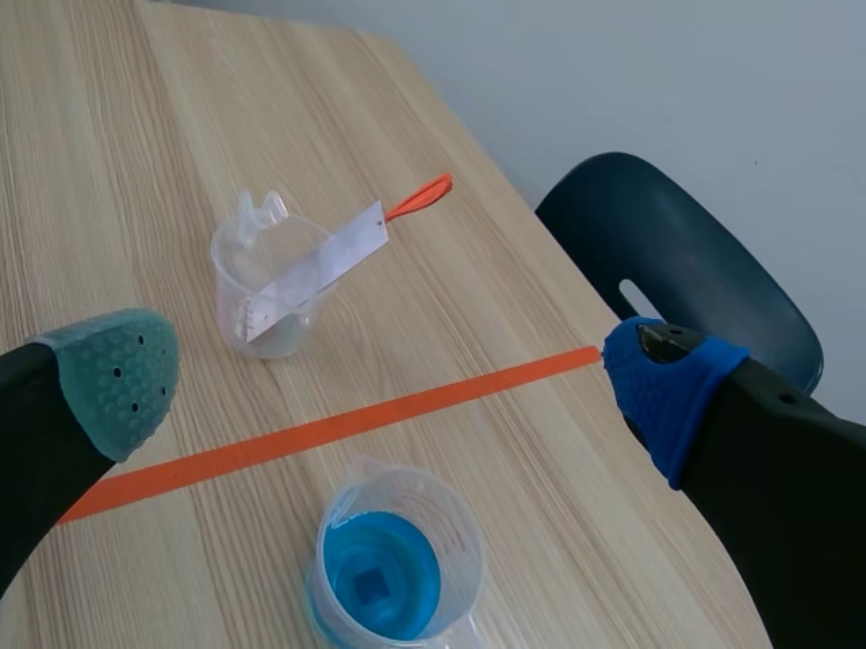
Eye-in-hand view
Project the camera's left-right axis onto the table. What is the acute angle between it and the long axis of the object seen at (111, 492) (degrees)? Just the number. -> 28
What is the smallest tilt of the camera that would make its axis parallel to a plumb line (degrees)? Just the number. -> 44
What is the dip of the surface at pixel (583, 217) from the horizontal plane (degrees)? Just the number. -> 75
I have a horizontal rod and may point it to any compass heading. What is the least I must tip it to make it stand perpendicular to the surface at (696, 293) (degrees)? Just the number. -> 30
